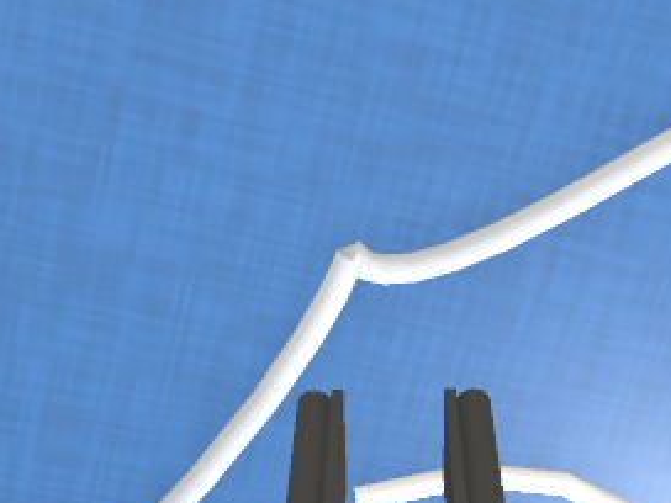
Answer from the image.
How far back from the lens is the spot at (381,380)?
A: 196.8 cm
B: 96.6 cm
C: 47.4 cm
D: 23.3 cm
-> D
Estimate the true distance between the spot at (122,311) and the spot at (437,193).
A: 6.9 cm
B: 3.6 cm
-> A
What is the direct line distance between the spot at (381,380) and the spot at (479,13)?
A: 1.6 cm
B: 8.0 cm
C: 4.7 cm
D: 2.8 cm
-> B
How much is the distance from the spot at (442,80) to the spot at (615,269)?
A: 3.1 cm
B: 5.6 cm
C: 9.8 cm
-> B
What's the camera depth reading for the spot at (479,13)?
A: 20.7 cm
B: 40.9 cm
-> A
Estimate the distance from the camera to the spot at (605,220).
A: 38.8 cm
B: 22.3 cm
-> B
